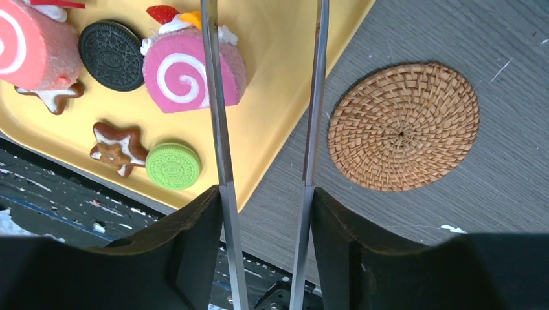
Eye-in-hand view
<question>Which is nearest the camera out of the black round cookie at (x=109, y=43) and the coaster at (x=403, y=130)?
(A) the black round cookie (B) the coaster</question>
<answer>A</answer>
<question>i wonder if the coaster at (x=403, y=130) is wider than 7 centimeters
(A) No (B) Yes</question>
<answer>B</answer>
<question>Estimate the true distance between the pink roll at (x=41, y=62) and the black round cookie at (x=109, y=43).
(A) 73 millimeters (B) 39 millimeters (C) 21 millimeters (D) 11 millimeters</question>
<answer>B</answer>
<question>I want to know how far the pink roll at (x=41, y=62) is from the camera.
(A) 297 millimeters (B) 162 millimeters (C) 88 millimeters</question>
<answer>B</answer>
